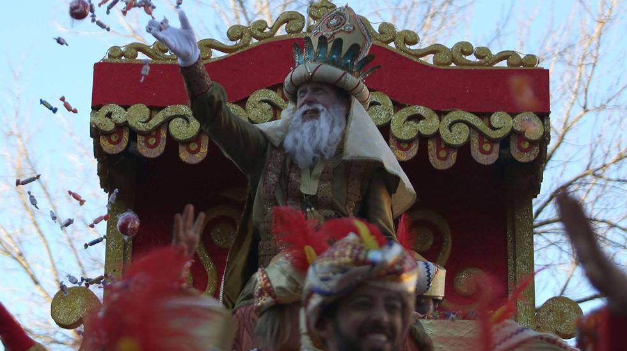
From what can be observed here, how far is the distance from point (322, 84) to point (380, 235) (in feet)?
14.1

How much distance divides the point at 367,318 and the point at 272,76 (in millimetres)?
7011

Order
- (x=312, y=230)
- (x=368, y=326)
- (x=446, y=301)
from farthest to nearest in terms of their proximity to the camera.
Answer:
(x=446, y=301)
(x=312, y=230)
(x=368, y=326)

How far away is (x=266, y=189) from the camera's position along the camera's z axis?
1177 cm

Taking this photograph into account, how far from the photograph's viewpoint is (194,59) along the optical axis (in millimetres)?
11286

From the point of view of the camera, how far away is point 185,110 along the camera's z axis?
13.8 meters

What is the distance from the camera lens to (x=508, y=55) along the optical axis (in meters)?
14.4

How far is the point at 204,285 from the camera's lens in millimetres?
14456

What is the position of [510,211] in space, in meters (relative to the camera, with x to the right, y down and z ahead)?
(1.13, 0.20, 14.66)

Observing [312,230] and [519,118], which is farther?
[519,118]

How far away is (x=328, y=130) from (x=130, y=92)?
2.41m

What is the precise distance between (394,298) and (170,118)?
21.5 feet

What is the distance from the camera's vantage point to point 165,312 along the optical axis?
20.9 feet

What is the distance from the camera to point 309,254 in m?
8.77

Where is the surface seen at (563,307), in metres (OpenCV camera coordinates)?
(1.30, 0.68, 13.24)

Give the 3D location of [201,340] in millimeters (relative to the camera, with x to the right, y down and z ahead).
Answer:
(-284, 417, 6474)

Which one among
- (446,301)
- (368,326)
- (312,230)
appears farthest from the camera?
(446,301)

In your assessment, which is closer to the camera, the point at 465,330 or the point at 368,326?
the point at 368,326

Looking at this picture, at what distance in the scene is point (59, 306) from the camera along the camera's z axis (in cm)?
1312

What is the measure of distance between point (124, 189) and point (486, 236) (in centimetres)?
212

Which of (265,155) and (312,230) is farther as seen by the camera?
(265,155)

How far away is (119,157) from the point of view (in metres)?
14.1

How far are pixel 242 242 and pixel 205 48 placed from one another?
270cm
